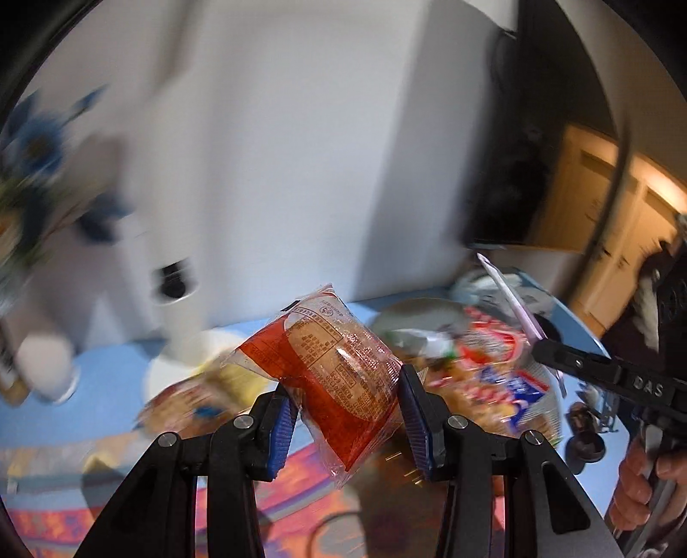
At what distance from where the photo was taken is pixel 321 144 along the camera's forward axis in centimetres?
26.1

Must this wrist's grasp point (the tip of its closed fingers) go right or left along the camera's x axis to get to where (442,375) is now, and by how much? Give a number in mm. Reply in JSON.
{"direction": "right", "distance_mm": 97}

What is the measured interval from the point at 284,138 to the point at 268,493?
353mm

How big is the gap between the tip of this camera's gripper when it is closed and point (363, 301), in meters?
0.333

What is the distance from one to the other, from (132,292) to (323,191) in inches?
10.76

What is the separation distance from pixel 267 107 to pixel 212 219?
5.35 inches

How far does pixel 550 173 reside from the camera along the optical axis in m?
0.345

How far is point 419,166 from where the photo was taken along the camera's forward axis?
0.332 meters

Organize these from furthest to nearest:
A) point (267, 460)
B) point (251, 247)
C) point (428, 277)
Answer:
point (428, 277) → point (251, 247) → point (267, 460)

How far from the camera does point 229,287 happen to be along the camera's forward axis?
12.67 inches

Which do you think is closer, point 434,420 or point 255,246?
point 434,420

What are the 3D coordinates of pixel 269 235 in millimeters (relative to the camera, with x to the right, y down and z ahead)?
(-91, -79, 305)

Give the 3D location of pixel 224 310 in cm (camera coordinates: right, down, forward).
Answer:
(-16.6, 1.4, 33.8)

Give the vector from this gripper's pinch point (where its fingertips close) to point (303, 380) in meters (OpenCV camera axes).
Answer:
(-0.015, -0.005, -0.035)

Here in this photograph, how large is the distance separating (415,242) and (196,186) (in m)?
0.341

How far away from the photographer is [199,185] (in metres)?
0.227

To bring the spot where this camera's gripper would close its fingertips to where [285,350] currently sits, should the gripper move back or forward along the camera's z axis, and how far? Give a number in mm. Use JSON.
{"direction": "back", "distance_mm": 32}

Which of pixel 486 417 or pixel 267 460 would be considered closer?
pixel 267 460

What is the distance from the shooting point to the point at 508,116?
0.233m

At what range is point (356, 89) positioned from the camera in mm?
229

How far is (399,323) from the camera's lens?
1.030 ft

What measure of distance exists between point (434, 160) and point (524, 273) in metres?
0.393

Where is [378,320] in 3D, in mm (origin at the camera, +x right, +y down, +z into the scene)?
(39, 23, 300)

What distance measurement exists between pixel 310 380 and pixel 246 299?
280mm

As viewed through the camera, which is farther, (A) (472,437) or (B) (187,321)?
(B) (187,321)

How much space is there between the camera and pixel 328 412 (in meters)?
0.094

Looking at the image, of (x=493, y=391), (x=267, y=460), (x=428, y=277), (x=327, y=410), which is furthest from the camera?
(x=428, y=277)
